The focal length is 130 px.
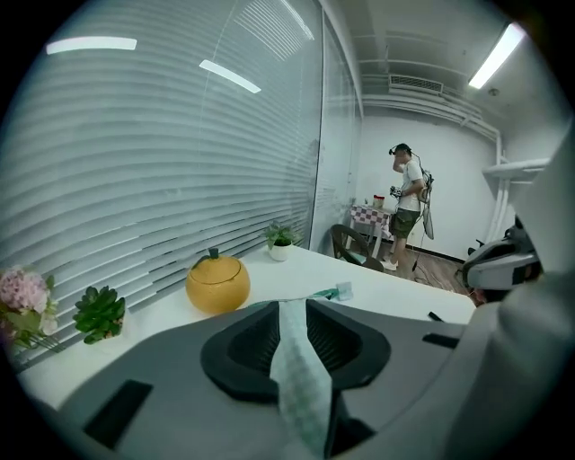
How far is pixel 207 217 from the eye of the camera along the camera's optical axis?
23.9cm

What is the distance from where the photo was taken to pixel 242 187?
296 mm

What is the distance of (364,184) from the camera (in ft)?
7.484

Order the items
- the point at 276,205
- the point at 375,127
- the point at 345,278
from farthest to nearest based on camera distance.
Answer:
the point at 375,127, the point at 276,205, the point at 345,278

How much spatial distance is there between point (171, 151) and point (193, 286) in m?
0.203

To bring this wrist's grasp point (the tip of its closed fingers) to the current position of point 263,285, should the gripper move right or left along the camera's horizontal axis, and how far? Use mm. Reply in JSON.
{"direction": "left", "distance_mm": 54}

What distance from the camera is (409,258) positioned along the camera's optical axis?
1.974 meters

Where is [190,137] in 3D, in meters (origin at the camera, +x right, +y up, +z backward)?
(-0.161, 0.156, -0.169)

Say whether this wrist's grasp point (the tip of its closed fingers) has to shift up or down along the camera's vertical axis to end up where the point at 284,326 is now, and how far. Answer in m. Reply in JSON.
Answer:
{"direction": "down", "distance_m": 0.078}

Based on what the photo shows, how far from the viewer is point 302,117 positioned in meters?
0.427

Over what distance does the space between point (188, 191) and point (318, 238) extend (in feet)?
2.818

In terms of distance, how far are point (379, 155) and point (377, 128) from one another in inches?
21.64

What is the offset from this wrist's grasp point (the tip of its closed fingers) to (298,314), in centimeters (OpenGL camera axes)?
(0.8, -7.0, -7.5)

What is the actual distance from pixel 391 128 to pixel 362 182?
1.232 meters

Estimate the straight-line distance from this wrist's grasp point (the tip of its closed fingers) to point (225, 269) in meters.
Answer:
0.111

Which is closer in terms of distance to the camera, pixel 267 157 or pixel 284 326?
pixel 284 326

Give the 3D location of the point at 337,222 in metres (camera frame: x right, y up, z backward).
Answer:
(0.527, 0.097, -1.409)

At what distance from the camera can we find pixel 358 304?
20.9 cm

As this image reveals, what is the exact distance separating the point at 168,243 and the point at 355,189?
8.814ft

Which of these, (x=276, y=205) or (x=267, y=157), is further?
(x=276, y=205)

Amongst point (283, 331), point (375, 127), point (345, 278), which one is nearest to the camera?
point (283, 331)

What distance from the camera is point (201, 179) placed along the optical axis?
210mm

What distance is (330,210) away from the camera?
3.360 ft

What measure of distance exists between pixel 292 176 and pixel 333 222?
0.899m

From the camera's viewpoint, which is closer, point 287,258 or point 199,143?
point 199,143

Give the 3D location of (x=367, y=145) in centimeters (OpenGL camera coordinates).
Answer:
(146.7, 159.7, -208.2)

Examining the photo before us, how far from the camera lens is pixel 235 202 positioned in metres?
0.291
